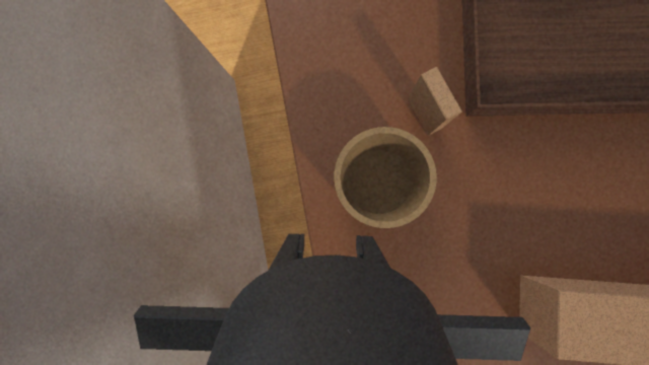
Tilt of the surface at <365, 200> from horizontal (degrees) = 0
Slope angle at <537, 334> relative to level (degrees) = 90
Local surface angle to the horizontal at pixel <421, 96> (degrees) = 90
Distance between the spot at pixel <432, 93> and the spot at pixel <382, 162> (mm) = 80
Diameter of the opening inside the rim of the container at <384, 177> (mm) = 69
